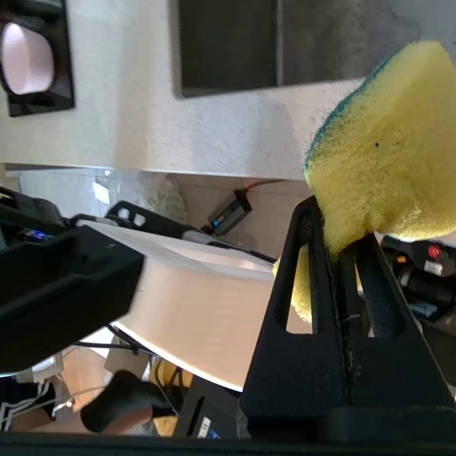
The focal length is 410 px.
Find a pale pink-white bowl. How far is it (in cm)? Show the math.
Location: (26, 57)
Opposite edges: (27, 28), (27, 93)
Span in the image = 93 - 28 = 65 px
True span ≈ 11.5 cm
Distance from the camera = focal length × true span / span in the image = 410 × 11.5 / 65 = 72.5 cm
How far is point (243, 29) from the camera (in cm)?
65.3
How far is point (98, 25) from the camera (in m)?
0.660
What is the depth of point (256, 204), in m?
1.788
